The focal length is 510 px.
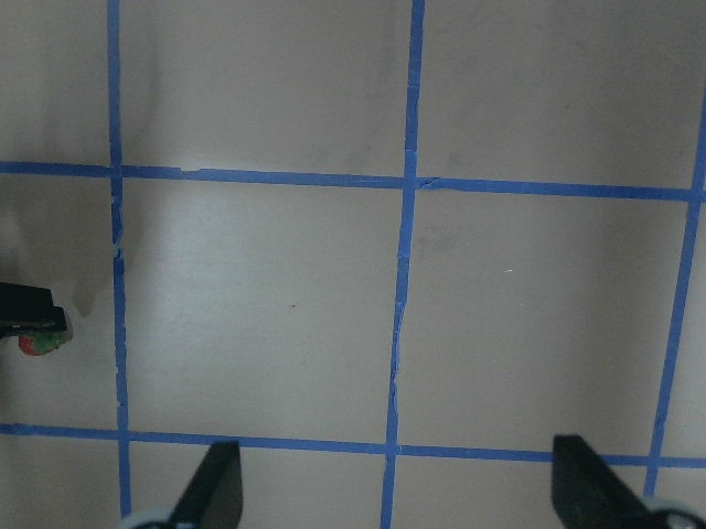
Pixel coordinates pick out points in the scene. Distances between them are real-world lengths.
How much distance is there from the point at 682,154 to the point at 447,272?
0.698 ft

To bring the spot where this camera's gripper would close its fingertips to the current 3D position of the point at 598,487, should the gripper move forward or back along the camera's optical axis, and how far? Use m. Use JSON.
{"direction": "back", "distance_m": 0.043}

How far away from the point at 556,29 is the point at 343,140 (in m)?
0.19

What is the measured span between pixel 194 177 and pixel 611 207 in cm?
34.7

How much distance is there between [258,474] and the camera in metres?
0.47

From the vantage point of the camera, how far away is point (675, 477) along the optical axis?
464 millimetres

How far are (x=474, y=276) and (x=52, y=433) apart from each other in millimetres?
406

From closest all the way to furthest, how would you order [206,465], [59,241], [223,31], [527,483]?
[206,465] → [223,31] → [59,241] → [527,483]

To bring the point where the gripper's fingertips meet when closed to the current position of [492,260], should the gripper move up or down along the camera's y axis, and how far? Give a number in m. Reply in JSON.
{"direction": "up", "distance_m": 0.062}

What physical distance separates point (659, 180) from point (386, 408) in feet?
0.98

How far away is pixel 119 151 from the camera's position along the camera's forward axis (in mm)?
423

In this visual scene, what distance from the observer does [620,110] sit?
411 mm

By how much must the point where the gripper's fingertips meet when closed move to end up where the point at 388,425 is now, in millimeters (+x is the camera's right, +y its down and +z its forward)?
(19, 86, 300)

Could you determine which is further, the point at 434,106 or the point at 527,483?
the point at 527,483

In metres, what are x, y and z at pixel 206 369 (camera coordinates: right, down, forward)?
(-0.131, 0.092, 0.454)

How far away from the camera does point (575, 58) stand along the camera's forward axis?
0.41 m

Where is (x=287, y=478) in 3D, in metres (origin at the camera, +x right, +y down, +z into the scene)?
(-0.062, 0.196, 0.471)

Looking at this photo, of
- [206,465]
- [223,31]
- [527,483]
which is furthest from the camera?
[527,483]

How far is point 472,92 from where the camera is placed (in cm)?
41.1

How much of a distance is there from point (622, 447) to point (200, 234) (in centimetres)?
41.9

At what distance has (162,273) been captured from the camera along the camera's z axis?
440 mm

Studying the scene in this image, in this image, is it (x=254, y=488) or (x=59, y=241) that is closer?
(x=59, y=241)

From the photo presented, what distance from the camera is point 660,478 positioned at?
1.524 feet

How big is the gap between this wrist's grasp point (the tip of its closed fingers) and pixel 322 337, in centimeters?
29.0

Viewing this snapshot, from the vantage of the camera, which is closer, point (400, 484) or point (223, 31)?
point (223, 31)

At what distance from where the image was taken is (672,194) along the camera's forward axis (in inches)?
16.61

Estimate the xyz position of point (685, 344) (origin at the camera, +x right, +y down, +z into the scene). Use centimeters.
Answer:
(28.7, 6.8, 44.3)
